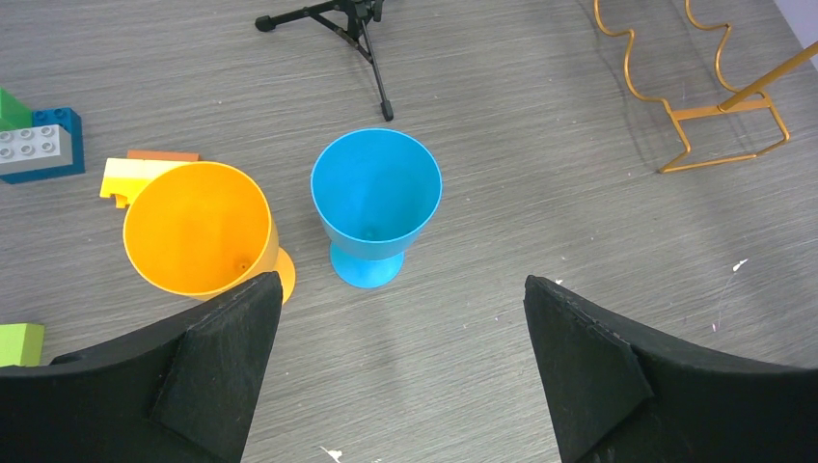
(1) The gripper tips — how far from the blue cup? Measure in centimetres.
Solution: approx 19.9 cm
